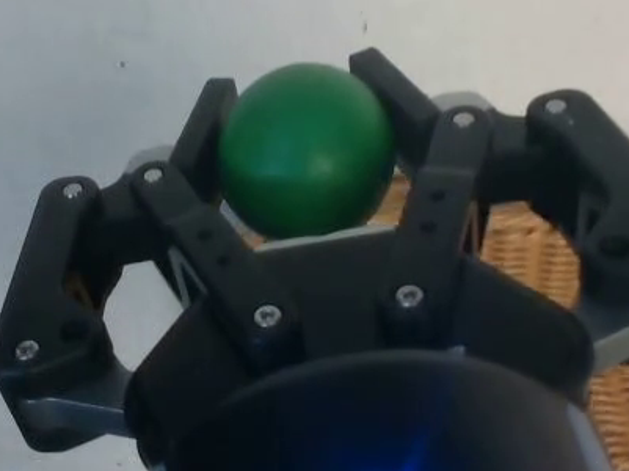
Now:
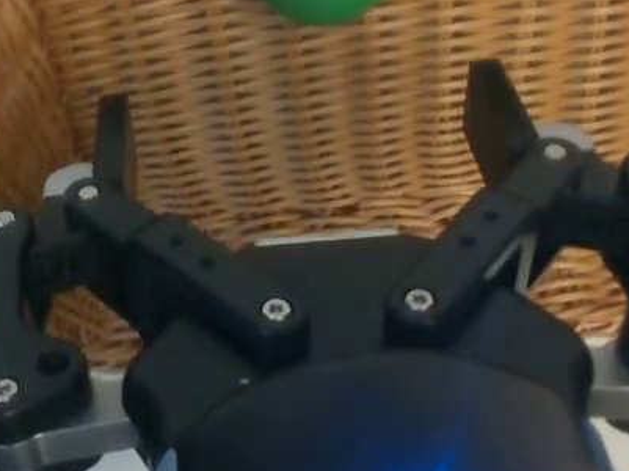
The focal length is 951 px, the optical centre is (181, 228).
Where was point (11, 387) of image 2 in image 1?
moved
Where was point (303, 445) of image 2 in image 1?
on the gripper
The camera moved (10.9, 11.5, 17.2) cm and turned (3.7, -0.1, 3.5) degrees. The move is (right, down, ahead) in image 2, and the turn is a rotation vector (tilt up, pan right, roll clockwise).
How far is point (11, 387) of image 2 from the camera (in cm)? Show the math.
Match in image 1: it moved, so can't triangulate
Depth by eye ~ 14.3 cm
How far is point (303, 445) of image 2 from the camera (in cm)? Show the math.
Match in image 1: it moves with the camera, so can't triangulate
Depth by eye ~ 11.0 cm
